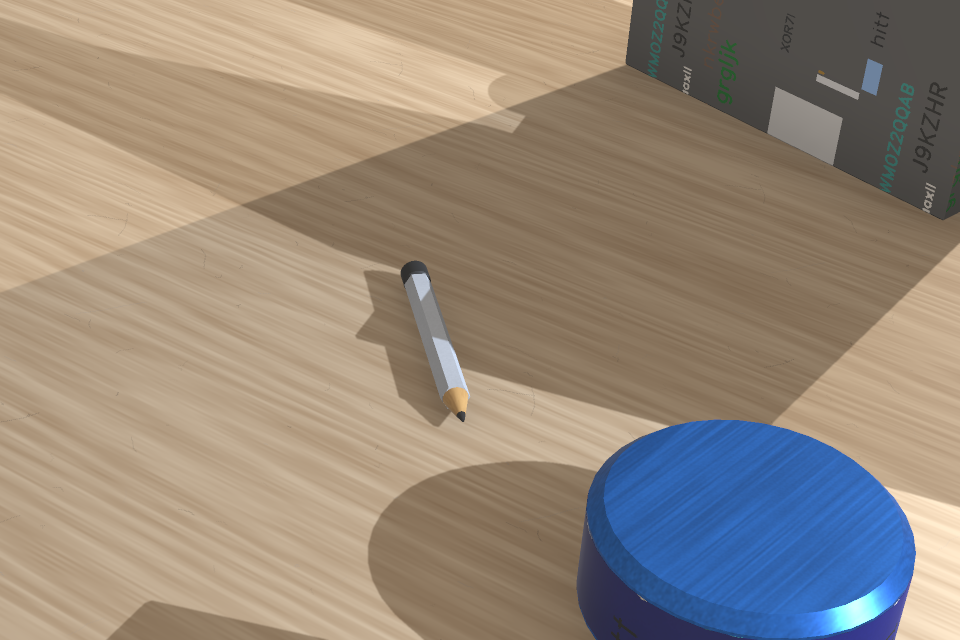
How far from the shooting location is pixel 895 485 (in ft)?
1.642

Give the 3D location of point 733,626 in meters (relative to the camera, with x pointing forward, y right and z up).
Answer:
(0.399, 0.060, -0.073)

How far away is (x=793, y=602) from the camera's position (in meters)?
0.403

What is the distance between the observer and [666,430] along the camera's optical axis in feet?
1.500

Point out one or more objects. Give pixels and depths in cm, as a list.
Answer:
- pencil (435,338): 53.4 cm

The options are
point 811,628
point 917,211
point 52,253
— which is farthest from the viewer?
point 917,211

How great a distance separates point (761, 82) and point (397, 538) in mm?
301

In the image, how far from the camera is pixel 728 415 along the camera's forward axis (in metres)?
0.524

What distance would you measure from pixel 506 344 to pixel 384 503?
0.091 m

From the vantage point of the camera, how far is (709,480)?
0.440 m

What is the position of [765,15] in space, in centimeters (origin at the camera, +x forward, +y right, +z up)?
(66.9, 11.4, 12.2)

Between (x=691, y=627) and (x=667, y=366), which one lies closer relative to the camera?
(x=691, y=627)

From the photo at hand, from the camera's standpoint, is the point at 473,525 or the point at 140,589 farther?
the point at 473,525

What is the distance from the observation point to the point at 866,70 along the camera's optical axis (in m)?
0.641

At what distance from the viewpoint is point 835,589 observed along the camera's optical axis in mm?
408

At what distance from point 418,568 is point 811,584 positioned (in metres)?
0.109

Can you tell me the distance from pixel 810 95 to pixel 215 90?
242mm

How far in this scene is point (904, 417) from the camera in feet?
1.739
